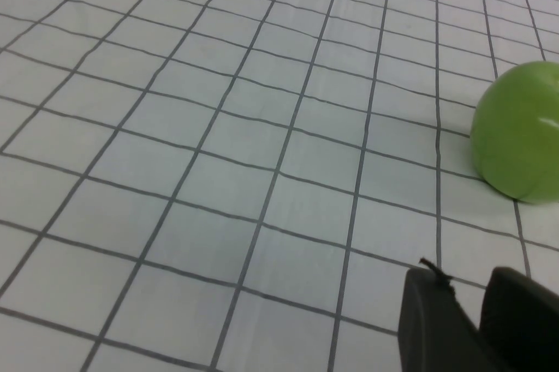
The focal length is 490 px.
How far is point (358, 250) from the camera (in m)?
0.251
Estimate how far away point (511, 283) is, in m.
0.106
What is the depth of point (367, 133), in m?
0.317
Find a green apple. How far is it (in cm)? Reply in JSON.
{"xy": [543, 136], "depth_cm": 26.3}
